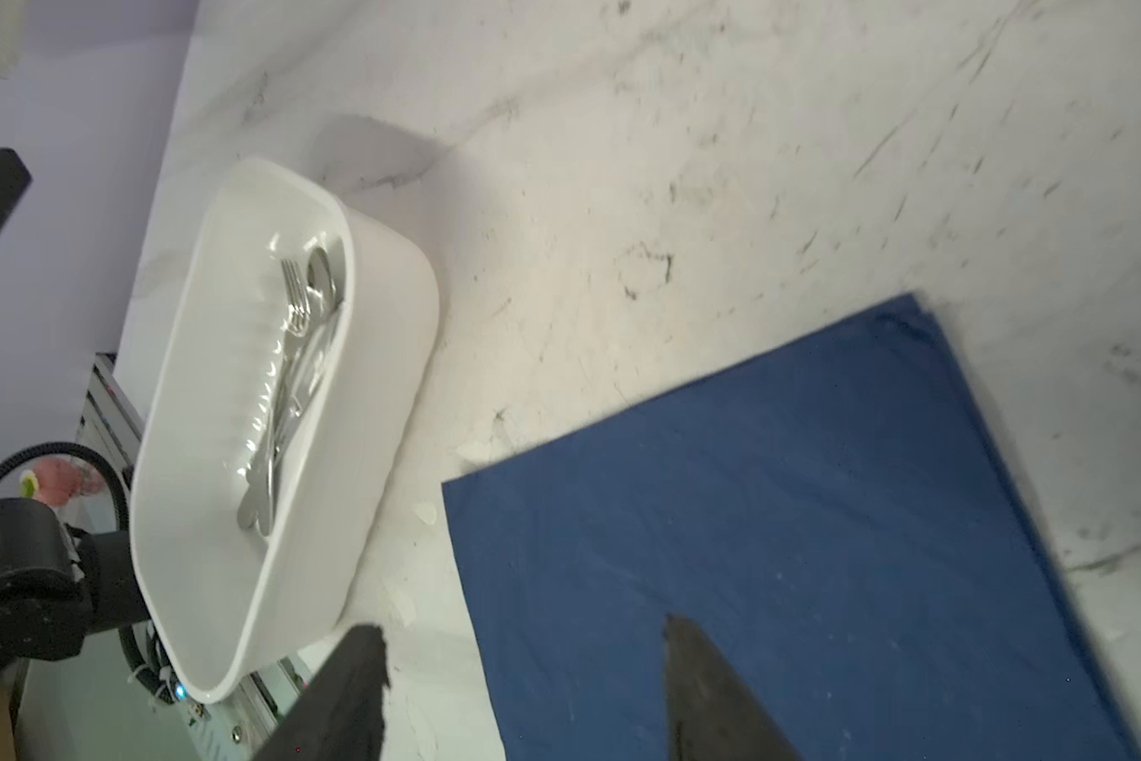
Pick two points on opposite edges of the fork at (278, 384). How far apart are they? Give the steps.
True size ≈ 16.6 cm
Opposite edges: (254, 526), (299, 268)
Apparent size = √((299 − 254)² + (526 − 268)²) = 262 px
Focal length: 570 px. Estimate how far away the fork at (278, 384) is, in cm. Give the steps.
Depth = focal length × true size / apparent size = 570 × 16.6 / 262 = 36.1 cm
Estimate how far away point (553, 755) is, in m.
0.22
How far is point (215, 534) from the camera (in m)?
0.37
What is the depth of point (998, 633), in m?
0.15
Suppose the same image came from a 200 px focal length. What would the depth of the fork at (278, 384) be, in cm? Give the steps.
Depth = focal length × true size / apparent size = 200 × 16.6 / 262 = 12.7 cm
